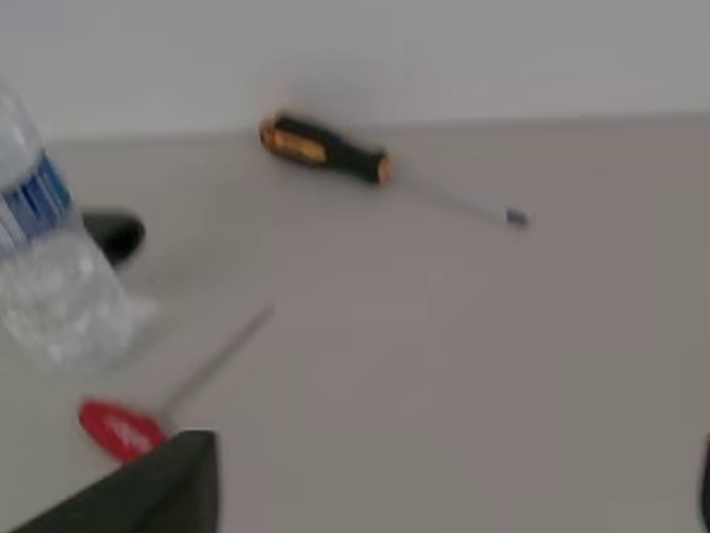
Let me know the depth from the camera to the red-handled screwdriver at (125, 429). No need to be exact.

48 centimeters

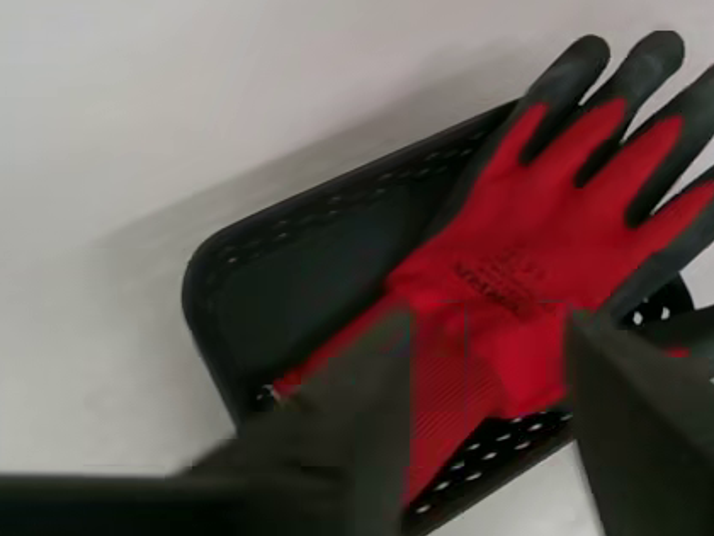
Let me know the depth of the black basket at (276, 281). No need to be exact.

32 centimeters

